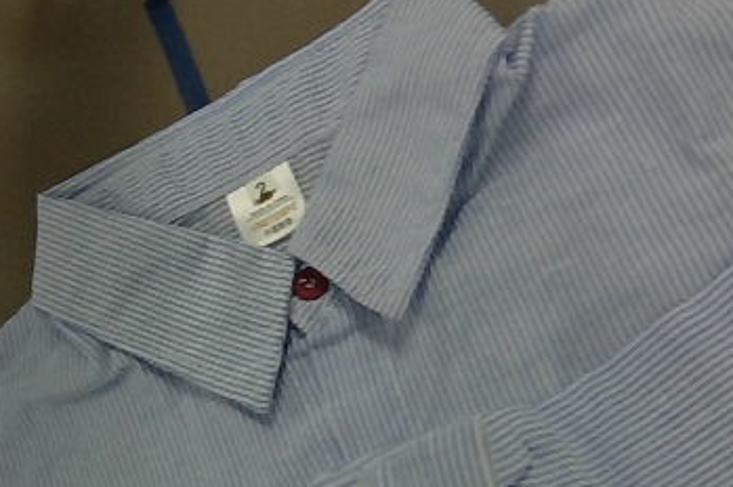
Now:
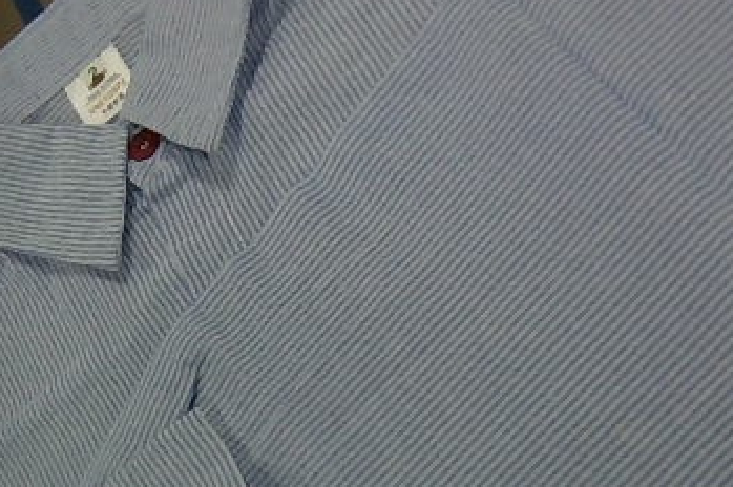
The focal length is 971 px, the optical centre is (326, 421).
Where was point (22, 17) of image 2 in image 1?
[183, 102]
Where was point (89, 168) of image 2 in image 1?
[245, 294]
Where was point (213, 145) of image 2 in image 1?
[397, 314]
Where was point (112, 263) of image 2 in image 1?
[260, 405]
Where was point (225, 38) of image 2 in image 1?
[423, 198]
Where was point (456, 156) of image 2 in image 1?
[660, 388]
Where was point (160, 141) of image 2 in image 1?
[330, 286]
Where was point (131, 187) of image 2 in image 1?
[291, 328]
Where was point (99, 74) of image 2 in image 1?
[268, 191]
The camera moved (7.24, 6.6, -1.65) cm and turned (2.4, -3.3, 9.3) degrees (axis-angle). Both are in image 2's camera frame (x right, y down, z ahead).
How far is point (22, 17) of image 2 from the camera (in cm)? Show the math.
Same point in image 1: (183, 102)
Lens distortion: small
Without the rotation = (183, 102) rotated by (-2.4, 3.3, -9.3) degrees = (196, 171)
Disparity in x = 196 − 22 = 174 px
Pixels from centre = 196 − 326 = -130 px
Depth = (focal length × move right − pixels from centre × move ahead) / disparity = (971 × 7.24 − (-130) × (-1.65)) / 174 = (7030.04 − 214.5) / 174 = 6815.54 / 174 = 39.2 cm
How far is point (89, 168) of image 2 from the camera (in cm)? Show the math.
Same point in image 1: (245, 294)
Lens distortion: small
Without the rotation = (245, 294) rotated by (-2.4, 3.3, -9.3) degrees = (285, 345)
Disparity in x = 285 − 89 = 196 px
Pixels from centre = 285 − 326 = -41 px
Depth = (focal length × move right − pixels from centre × move ahead) / disparity = (971 × 7.24 − (-41) × (-1.65)) / 196 = (7030.04 − 67.65) / 196 = 6962.39 / 196 = 35.5 cm
